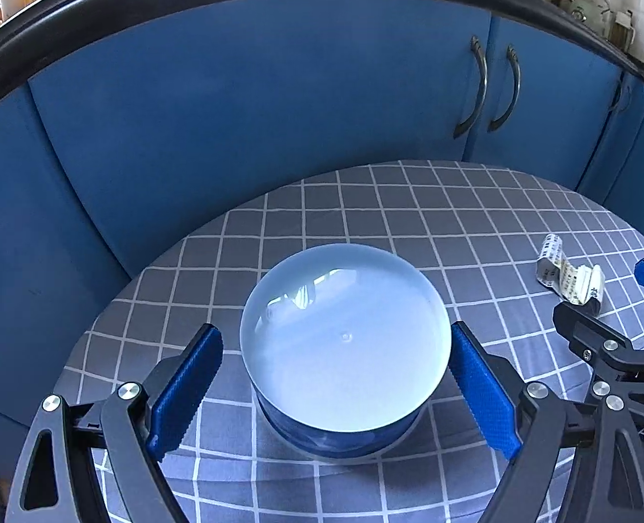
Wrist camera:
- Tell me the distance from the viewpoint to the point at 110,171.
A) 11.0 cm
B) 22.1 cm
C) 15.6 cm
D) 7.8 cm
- C)
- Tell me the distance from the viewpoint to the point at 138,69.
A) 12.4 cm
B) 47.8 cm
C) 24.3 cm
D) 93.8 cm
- A)
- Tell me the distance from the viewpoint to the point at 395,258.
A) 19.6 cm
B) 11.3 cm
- B)
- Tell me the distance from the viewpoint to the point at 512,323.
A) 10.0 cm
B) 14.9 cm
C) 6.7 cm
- B)
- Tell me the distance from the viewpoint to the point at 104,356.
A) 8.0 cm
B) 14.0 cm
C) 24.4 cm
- B)
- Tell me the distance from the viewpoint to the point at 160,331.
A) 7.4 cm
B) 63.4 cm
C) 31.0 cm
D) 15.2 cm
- D)
